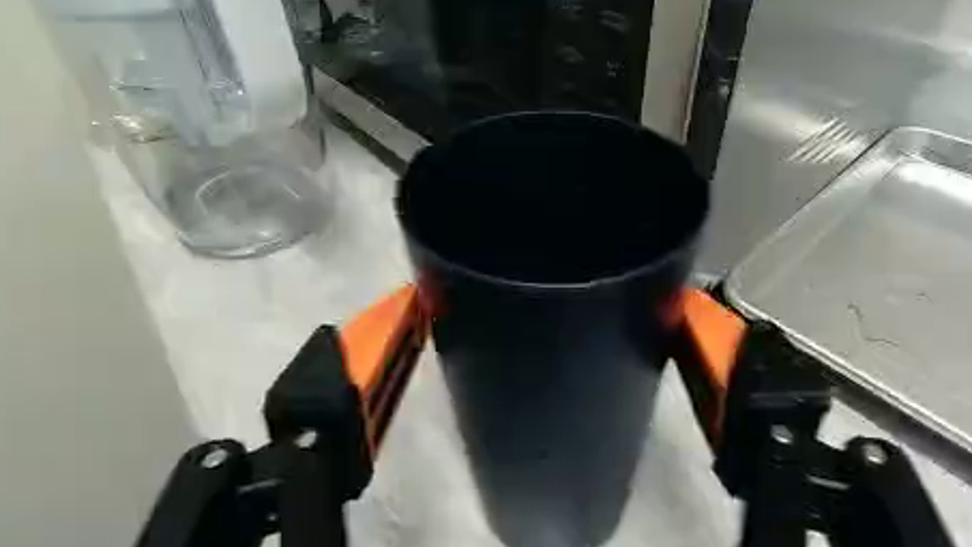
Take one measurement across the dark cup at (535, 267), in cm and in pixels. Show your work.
Real span ≈ 14.2 cm
Edges: (479, 488), (575, 112)
Span in pixels = √((575 - 479)² + (488 - 112)²) = 388 px
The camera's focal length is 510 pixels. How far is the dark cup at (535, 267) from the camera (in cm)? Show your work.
Depth = focal length × real span / span in pixels = 510 × 14.2 / 388 = 18.7 cm
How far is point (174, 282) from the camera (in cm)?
35.2
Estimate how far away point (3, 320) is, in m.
0.625
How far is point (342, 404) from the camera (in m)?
0.119
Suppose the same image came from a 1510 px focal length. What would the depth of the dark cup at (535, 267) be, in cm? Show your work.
Depth = focal length × real span / span in pixels = 1510 × 14.2 / 388 = 55.3 cm
